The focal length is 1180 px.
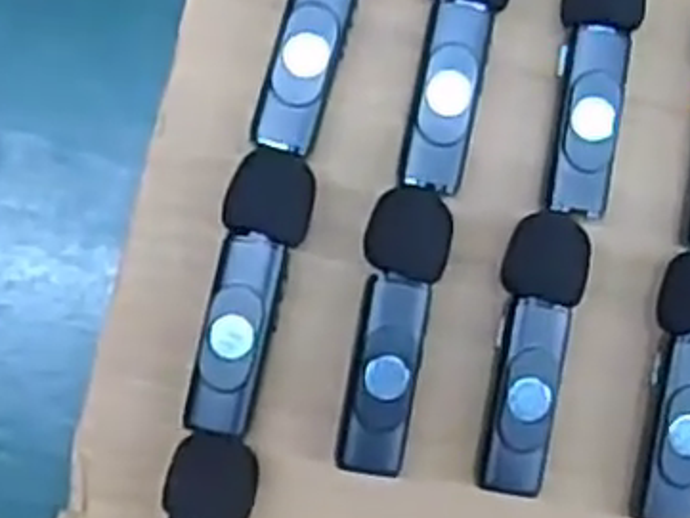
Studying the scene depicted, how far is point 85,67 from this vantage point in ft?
0.93

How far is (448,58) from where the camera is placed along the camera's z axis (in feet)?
0.89

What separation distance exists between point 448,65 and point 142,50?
0.07 meters

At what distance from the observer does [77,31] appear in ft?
0.93

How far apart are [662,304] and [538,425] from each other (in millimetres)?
44

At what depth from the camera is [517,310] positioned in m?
0.28

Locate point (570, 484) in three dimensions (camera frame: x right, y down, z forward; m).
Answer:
(0.055, 0.055, 0.287)

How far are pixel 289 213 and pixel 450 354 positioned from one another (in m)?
0.05

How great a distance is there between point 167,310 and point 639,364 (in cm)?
11.5

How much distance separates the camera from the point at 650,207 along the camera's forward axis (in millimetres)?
291

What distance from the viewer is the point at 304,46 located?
10.61 inches

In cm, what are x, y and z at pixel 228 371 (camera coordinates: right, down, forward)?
(-2.6, 2.5, 26.6)

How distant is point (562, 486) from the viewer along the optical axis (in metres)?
0.29

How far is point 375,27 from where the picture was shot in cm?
28.4

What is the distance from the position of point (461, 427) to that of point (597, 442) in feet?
0.11

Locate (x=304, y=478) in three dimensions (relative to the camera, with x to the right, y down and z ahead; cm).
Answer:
(-0.9, 5.2, 28.2)

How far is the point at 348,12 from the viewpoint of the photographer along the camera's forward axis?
0.27 m
